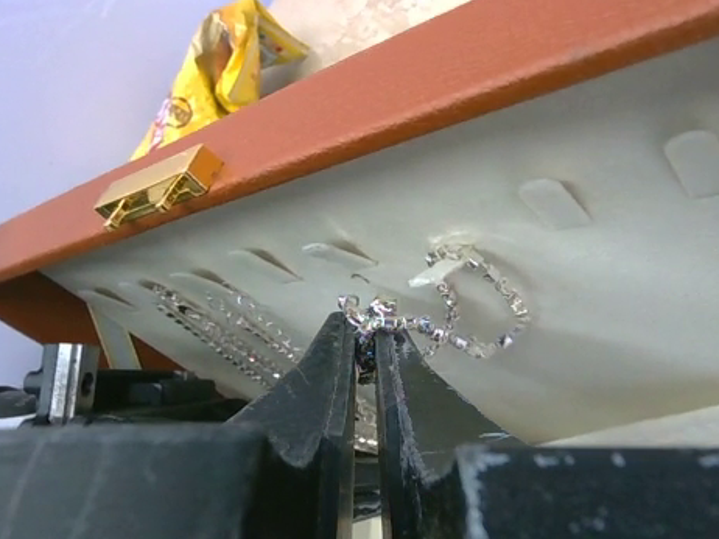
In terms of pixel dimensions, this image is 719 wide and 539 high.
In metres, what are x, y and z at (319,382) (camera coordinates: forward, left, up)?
(0.098, 0.006, -0.018)

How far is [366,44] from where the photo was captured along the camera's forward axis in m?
0.48

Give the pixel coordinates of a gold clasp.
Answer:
(154,186)

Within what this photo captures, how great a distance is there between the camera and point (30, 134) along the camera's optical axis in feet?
1.82

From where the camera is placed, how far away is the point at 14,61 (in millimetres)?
527

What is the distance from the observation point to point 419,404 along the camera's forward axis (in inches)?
3.51

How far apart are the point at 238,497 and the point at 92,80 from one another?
2.018 feet

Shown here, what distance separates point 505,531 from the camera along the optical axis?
1.25 inches

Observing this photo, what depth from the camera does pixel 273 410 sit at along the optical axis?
8.7 cm

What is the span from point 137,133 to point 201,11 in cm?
13.7

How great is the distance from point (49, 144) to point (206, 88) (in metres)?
0.20

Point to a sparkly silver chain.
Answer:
(487, 313)

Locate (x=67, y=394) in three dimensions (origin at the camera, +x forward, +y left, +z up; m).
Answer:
(0.153, 0.072, -0.031)

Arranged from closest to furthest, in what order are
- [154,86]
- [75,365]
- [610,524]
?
[610,524]
[75,365]
[154,86]

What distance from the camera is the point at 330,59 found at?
508 millimetres

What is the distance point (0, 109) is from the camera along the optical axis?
1.750 ft

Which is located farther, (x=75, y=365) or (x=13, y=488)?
(x=75, y=365)

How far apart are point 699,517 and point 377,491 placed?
0.18 metres

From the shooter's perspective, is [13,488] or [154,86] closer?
[13,488]
